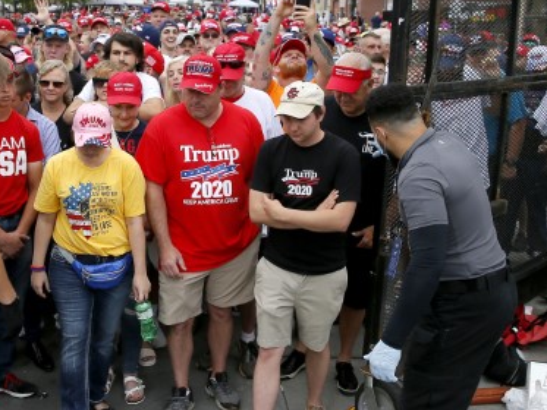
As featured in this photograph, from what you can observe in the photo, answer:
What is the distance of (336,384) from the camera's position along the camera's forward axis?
5.28 metres

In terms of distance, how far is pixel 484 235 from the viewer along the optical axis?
3470 millimetres

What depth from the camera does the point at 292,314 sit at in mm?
4410

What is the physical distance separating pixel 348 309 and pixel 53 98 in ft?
8.31

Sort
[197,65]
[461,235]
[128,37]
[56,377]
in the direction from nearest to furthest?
1. [461,235]
2. [197,65]
3. [56,377]
4. [128,37]

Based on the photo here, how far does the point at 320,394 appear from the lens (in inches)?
183

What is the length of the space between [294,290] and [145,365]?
5.38 feet

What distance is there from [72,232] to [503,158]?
10.1ft

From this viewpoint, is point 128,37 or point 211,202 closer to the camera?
point 211,202

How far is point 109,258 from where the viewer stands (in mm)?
4231

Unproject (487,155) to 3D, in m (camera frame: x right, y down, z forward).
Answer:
(1.44, -0.34, 5.46)

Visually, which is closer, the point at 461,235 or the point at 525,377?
the point at 461,235

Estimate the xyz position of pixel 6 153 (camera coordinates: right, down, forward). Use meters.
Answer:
(-1.63, -0.32, 4.53)

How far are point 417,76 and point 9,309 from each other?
8.69 feet

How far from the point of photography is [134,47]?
20.2 feet

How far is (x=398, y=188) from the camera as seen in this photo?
11.0 feet

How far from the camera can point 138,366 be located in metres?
5.24

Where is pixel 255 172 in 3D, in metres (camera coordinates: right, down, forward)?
(-0.10, -0.19, 4.30)

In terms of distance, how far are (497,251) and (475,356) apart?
0.47 m

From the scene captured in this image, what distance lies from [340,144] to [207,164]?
2.59 feet

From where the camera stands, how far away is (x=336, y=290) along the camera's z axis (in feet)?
14.4

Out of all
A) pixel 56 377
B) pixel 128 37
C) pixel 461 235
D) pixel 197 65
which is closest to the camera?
pixel 461 235
